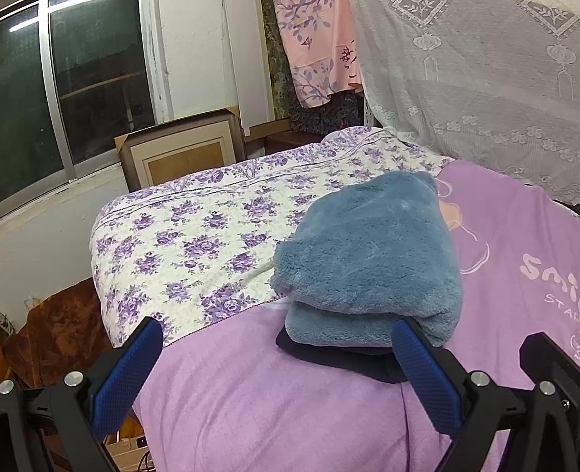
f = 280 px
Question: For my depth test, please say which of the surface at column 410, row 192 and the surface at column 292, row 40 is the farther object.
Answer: surface at column 292, row 40

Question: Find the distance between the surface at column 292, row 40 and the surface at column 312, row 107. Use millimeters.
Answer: 386

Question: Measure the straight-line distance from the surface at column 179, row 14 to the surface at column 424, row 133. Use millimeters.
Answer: 1239

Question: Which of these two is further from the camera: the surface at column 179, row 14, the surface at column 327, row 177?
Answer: surface at column 179, row 14

